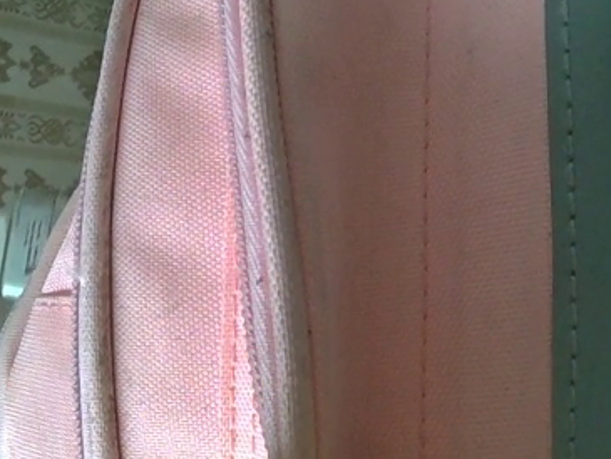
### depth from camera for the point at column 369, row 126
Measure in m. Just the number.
0.113

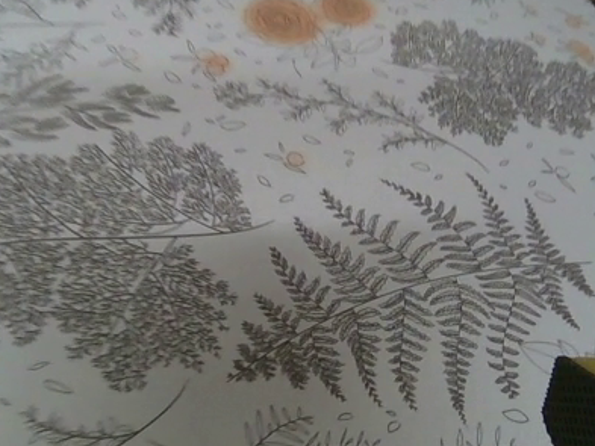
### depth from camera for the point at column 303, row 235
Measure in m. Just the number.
0.241

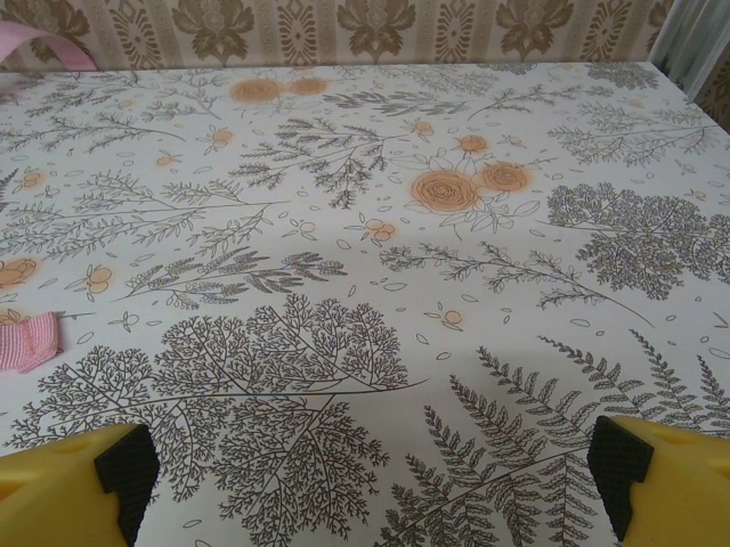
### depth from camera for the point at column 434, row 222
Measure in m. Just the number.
0.249

